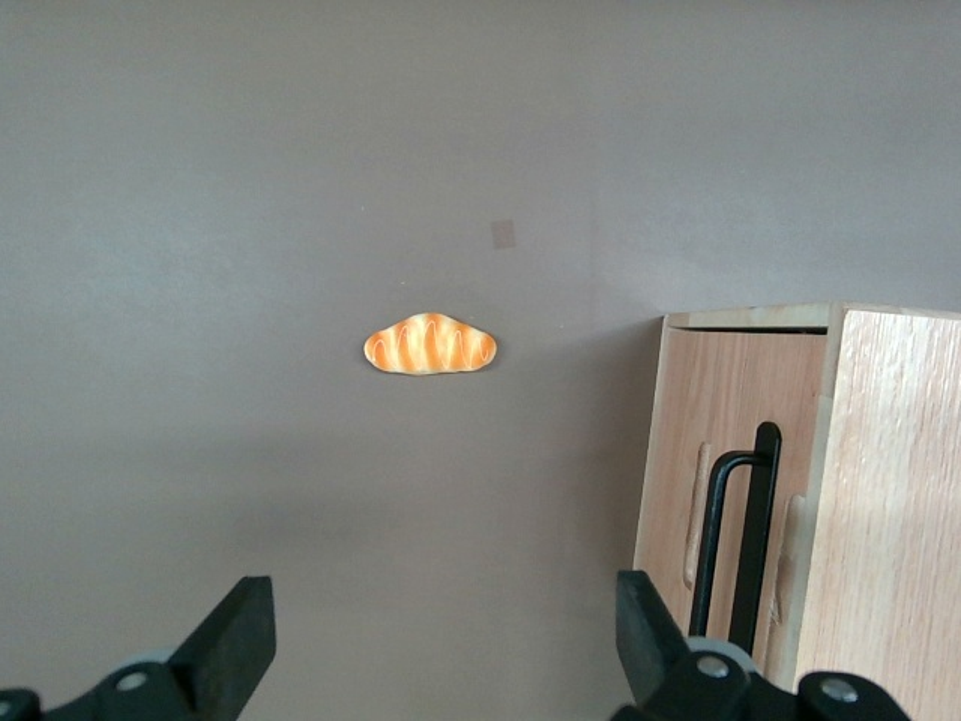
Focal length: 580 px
Input: Is the separation between the top drawer at 739,452 and the tool tip below 12 cm? Reply YES or NO.
Output: NO
